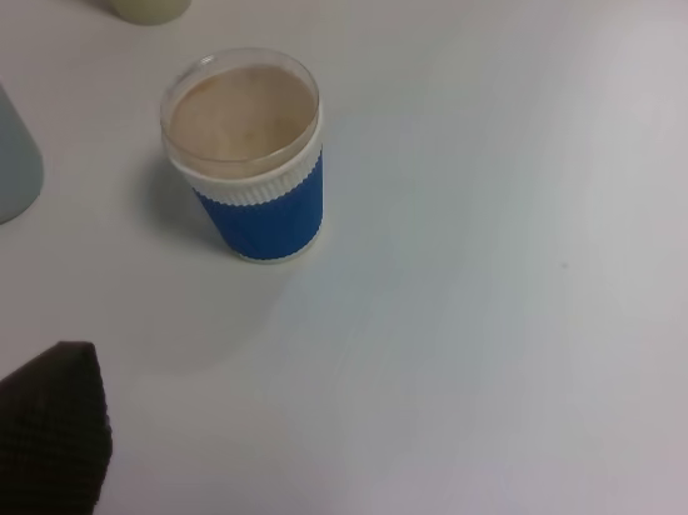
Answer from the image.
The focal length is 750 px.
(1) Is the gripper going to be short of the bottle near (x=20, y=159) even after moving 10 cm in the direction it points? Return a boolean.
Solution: true
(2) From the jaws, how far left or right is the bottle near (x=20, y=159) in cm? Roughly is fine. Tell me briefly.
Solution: Best guess: 21 cm to the left.
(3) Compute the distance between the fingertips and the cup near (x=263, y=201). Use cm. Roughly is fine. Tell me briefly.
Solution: 24 cm.
